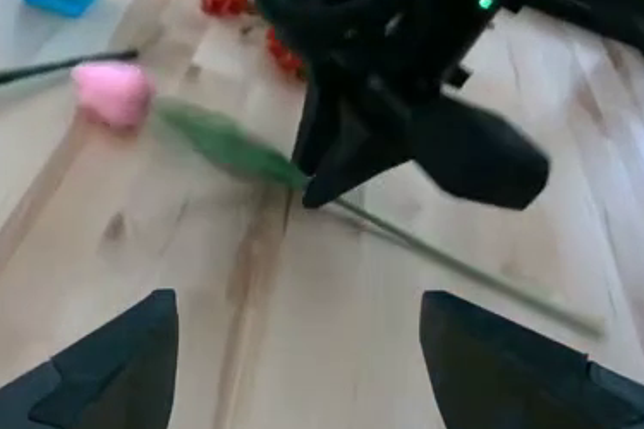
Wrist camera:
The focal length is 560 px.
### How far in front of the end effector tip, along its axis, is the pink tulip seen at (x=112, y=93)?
Roughly 8.2 inches ahead of the tips.

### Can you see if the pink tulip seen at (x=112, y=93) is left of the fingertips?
yes

